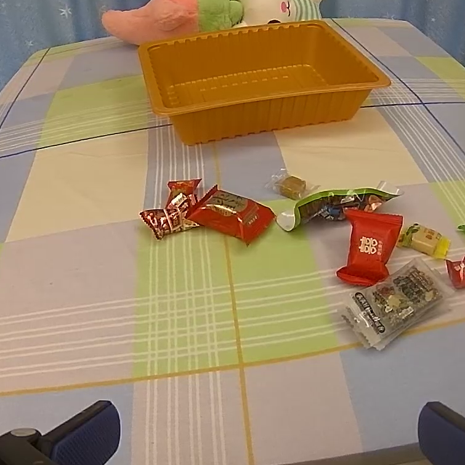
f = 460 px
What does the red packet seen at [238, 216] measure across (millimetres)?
35 millimetres
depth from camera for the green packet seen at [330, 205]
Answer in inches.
15.6 inches
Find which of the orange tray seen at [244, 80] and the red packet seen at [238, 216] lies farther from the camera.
the orange tray
